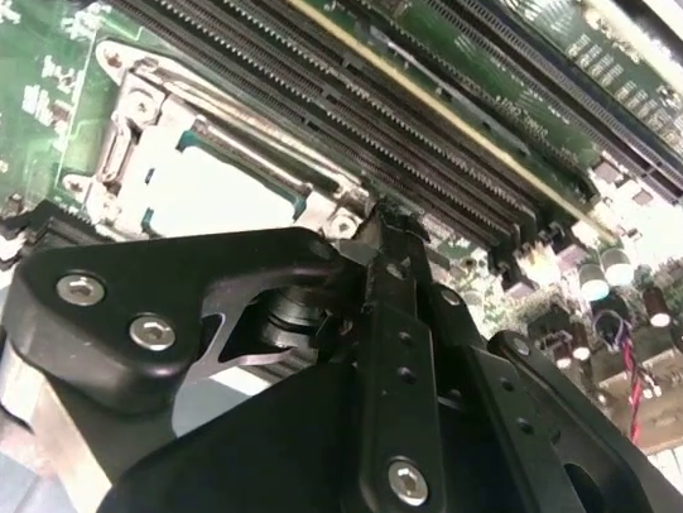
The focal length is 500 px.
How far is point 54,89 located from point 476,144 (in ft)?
0.414

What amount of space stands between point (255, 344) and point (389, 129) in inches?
2.78

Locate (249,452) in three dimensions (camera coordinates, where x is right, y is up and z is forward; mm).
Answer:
(-12, -25, 64)

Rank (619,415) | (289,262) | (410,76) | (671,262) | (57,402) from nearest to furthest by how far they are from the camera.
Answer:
(57,402)
(289,262)
(410,76)
(671,262)
(619,415)

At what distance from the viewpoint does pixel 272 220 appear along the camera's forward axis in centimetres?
16.3

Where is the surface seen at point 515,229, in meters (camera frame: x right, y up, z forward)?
(0.054, 0.008, 0.153)

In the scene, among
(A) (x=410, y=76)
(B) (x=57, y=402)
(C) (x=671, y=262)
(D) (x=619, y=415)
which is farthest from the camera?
(D) (x=619, y=415)

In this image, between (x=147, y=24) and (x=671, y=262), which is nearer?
(x=147, y=24)

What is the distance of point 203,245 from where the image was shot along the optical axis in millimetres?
94

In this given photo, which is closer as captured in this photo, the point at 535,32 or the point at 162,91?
the point at 535,32

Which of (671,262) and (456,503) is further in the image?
(671,262)

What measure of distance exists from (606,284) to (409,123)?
8.3 cm

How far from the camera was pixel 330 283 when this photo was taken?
0.374 feet

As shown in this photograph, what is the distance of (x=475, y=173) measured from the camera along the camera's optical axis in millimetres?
146

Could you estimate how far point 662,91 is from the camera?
0.399 feet

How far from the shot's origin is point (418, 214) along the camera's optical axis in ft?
0.524

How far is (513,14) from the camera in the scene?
0.377ft

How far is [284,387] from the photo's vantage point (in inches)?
3.04

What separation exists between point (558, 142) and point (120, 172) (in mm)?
133

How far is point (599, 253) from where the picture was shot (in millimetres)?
159

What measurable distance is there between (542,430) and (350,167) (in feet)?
0.311

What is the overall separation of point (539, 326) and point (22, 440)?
0.163 m

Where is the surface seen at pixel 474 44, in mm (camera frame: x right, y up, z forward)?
(33, 52, 123)
